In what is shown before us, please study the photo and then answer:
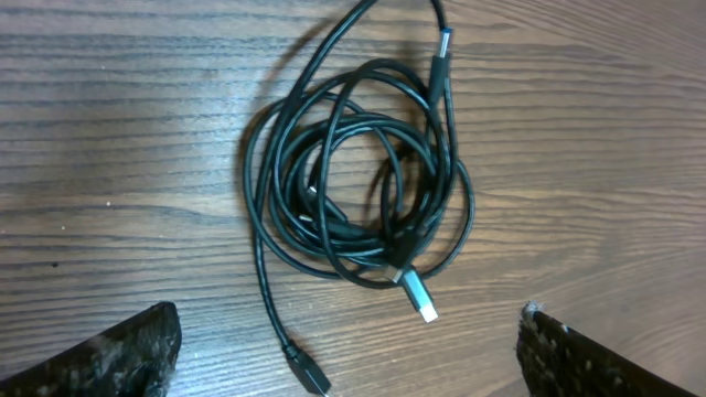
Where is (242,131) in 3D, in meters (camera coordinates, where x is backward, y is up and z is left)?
(-0.182, 0.034, 0.057)

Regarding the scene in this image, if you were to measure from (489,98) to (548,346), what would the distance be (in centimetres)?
21.0

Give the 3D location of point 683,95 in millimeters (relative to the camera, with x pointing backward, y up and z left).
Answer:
(-380, 111, -352)

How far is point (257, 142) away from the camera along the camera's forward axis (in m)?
0.18

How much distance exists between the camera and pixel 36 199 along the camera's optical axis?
148 millimetres

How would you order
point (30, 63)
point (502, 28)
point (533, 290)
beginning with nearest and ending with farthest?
1. point (30, 63)
2. point (502, 28)
3. point (533, 290)

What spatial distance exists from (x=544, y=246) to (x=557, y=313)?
0.238 ft

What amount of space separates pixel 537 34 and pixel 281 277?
255 millimetres

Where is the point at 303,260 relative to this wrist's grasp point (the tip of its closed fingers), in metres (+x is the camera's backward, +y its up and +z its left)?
(-0.110, -0.002, 0.028)

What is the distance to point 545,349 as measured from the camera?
3.23 inches

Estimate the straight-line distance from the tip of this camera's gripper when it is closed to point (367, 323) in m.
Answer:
0.14

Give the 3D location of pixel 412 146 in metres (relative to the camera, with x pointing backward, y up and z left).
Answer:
(-0.205, 0.030, -0.033)

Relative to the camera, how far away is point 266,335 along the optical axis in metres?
0.20

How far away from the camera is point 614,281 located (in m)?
0.37

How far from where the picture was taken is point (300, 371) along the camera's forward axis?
201 millimetres

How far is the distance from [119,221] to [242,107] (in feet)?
0.26

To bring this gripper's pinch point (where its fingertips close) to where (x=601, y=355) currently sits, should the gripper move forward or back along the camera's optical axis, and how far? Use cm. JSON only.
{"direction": "back", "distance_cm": 2.9}

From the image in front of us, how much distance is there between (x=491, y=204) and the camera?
26.9 cm

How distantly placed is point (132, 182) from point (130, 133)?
2.2 cm

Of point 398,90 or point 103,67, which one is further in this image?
point 398,90

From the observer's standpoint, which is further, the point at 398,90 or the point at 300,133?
the point at 398,90

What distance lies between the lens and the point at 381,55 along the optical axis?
212mm

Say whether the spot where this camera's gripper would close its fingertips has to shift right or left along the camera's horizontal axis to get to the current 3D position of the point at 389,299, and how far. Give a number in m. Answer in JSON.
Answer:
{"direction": "right", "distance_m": 0.025}

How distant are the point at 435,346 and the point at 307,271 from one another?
12.9 cm

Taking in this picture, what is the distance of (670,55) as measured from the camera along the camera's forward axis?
35.8 cm

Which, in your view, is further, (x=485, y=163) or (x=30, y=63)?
(x=485, y=163)

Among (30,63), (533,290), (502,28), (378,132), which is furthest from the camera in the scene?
(533,290)
